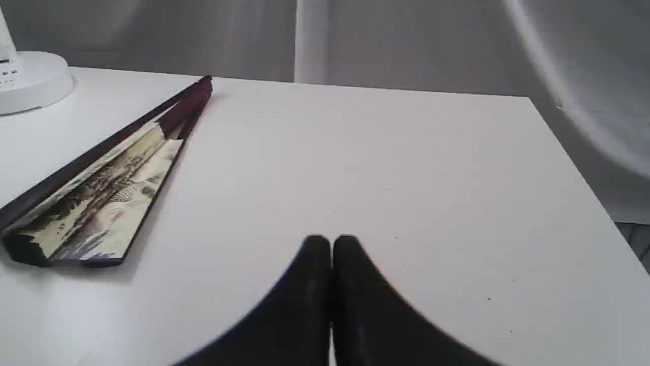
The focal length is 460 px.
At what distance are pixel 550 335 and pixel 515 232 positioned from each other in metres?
0.11

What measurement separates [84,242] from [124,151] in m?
0.12

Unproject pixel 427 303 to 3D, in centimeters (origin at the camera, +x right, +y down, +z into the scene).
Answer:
(7.2, 10.6, 33.9)

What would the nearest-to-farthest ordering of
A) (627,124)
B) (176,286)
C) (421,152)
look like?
(176,286) < (421,152) < (627,124)

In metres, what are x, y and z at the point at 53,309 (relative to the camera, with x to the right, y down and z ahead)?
(-0.192, 0.105, 0.322)

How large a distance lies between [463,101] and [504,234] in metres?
0.28

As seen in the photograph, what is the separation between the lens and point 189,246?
381 millimetres

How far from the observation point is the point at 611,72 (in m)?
1.36

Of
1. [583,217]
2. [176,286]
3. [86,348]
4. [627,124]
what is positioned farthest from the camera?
[627,124]

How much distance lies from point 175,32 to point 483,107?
1087 mm

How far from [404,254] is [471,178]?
5.68 inches

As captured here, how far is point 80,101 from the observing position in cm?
59.6

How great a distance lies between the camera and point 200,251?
1.236 feet

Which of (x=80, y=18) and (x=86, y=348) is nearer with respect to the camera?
(x=86, y=348)

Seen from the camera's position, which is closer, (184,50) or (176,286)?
(176,286)

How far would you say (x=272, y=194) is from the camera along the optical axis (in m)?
0.44

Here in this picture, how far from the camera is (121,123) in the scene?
1.811 feet

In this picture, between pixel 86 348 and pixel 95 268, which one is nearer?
pixel 86 348

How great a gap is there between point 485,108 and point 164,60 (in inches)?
44.93

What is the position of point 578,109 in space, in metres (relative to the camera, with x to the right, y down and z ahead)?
(0.762, -0.150, 1.416)

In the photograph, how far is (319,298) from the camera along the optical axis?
83mm

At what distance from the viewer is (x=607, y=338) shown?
0.32m

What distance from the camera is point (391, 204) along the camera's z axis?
1.440 feet
